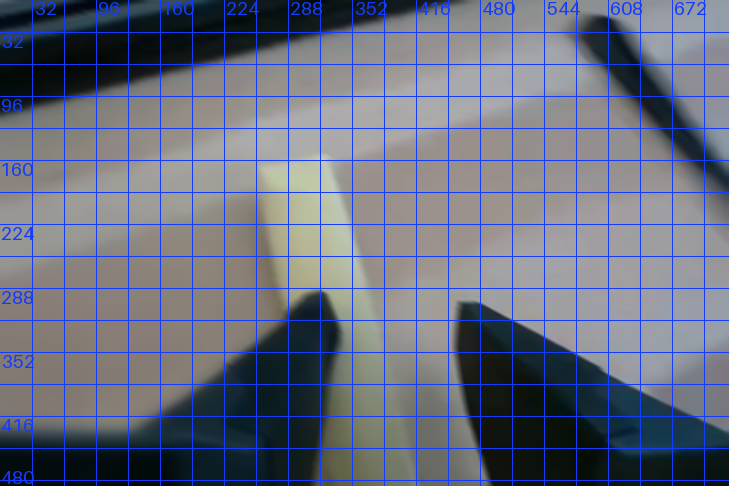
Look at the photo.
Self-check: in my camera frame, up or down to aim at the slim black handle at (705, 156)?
Up.
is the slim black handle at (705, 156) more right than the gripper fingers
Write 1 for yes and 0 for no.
1
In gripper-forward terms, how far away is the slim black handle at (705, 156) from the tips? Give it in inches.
2.7 in.
